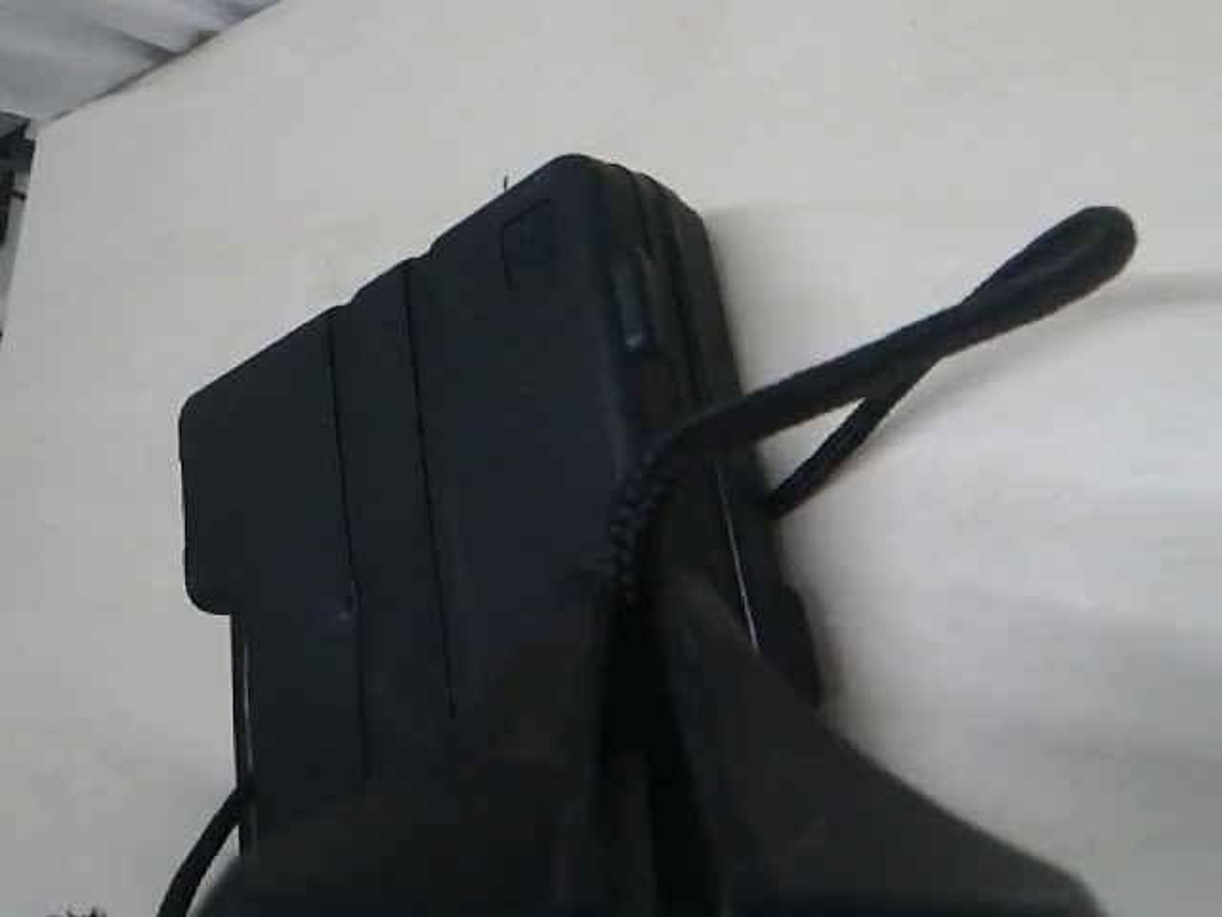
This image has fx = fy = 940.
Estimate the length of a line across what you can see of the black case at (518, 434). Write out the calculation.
Real size ≈ 18.8 cm
Edge pixels: (232, 622), (721, 302)
Size in the image = √((721 − 232)² + (622 − 302)²) = 584 px
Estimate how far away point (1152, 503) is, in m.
0.20
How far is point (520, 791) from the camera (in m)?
0.07
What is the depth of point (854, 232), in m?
0.25
